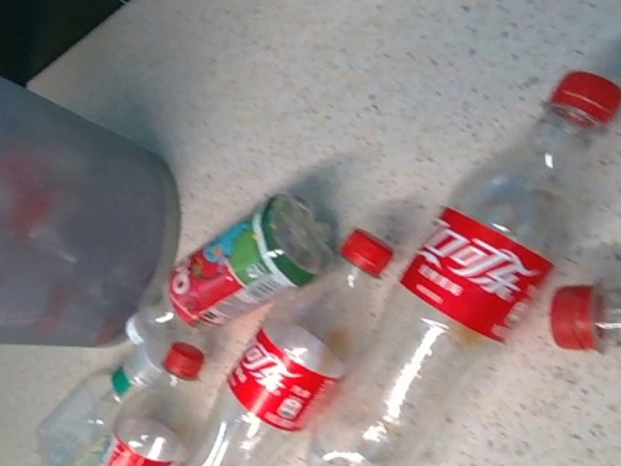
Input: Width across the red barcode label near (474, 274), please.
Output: 5.7 cm
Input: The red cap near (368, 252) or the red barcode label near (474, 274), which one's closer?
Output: The red barcode label
